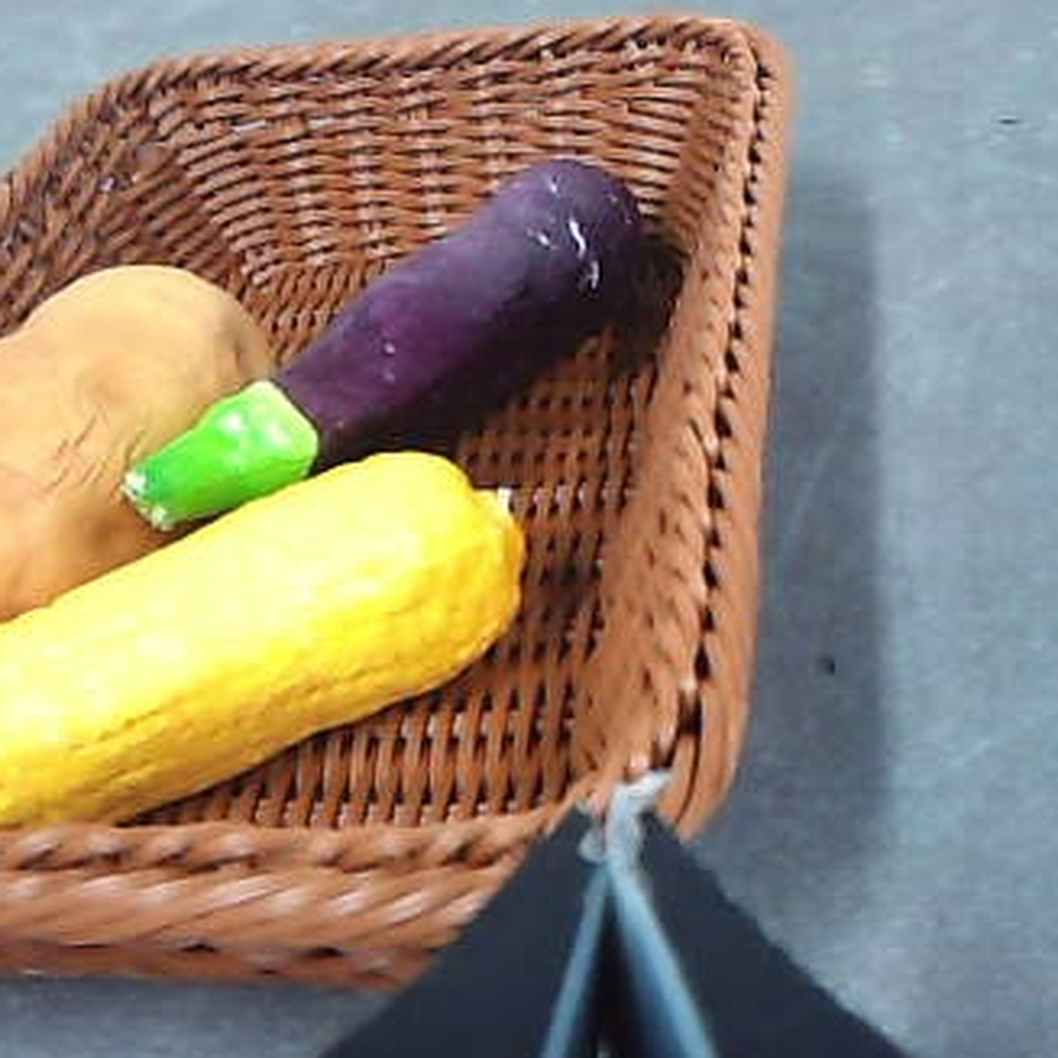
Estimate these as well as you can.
<question>What's the eggplant's width? Measure in centimeters. Just the number.</question>
<answer>3.3</answer>
<question>Measure the straight-line distance from the stiff brown woven wicker basket at <266, 169> to the eggplant at <461, 325>. Measure in centimeters. Just the number.</question>
<answer>14.1</answer>
<question>camera to the eggplant distance pls
Measure in centimeters. Just the number.</question>
<answer>30.2</answer>
<question>Please report the distance between the lens and the stiff brown woven wicker basket. Measure in centimeters. Just the number.</question>
<answer>41.0</answer>
